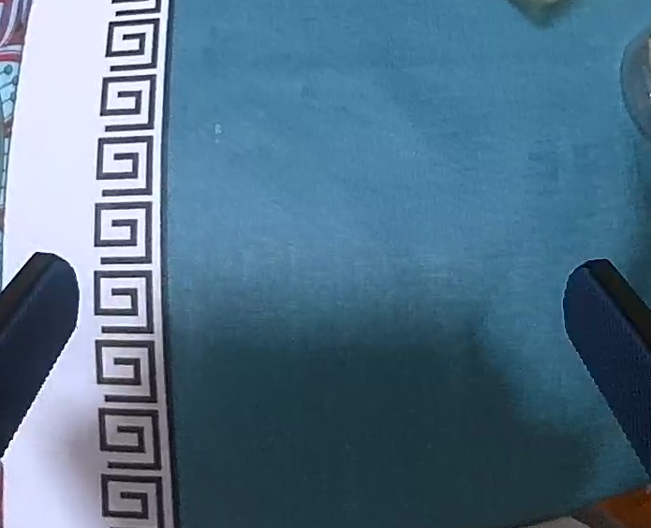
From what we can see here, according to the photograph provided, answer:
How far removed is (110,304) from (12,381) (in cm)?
11.3

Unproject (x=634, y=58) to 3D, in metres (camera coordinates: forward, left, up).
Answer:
(0.208, -0.132, 0.079)

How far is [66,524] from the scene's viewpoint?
0.18 meters

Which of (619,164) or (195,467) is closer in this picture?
(195,467)

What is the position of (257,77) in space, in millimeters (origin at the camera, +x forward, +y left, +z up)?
(209, 26, 70)

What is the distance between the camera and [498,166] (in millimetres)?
212

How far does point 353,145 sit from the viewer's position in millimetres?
209

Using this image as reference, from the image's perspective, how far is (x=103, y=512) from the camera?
186mm

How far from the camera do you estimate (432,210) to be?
209mm

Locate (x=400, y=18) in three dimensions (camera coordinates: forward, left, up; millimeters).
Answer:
(216, -31, 98)

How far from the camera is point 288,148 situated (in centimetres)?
20.7

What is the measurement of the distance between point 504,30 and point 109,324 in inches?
7.64

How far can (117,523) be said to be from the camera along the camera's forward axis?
18.5 cm

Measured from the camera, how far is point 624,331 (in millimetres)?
92

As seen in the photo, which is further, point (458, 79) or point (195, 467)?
point (458, 79)

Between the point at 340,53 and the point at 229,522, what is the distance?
0.18 metres

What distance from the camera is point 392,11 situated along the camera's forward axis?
21.6cm

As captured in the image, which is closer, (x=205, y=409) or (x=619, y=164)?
(x=205, y=409)

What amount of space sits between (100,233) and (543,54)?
19.0 centimetres

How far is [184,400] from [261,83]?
120mm

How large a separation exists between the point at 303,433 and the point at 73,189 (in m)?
0.12
